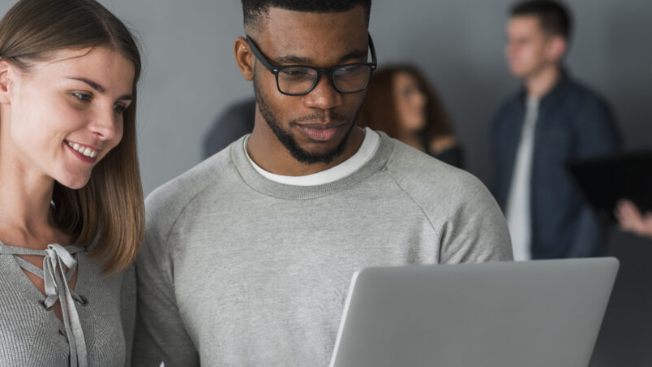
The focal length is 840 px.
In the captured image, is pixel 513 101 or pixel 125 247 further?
pixel 513 101

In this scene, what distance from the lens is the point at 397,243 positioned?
133cm

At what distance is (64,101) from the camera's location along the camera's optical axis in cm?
126

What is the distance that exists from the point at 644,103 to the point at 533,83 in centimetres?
66

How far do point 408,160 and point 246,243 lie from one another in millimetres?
299

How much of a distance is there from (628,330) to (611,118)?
3.30 feet

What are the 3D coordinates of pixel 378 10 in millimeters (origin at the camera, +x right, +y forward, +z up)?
(227, 3648, 747)

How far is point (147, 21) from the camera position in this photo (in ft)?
11.1

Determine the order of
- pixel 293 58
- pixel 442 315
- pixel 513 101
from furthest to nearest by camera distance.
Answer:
pixel 513 101 > pixel 293 58 > pixel 442 315

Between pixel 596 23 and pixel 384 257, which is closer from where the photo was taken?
pixel 384 257

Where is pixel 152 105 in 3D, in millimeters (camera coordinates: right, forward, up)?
(-710, 3410, 319)

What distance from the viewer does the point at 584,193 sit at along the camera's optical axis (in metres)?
3.05

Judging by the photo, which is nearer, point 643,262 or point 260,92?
point 260,92

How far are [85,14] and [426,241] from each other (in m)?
0.65

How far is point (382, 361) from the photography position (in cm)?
100

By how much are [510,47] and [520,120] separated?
11.5 inches

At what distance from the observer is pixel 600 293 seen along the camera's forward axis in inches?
45.8

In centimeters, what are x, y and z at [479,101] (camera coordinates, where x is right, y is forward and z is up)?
(67, 371, 36)

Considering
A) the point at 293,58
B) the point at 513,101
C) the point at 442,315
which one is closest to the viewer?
the point at 442,315

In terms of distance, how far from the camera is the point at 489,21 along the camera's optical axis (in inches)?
145

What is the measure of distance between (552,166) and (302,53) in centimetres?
222

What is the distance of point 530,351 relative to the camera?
43.6 inches

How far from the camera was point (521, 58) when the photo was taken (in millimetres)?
3321
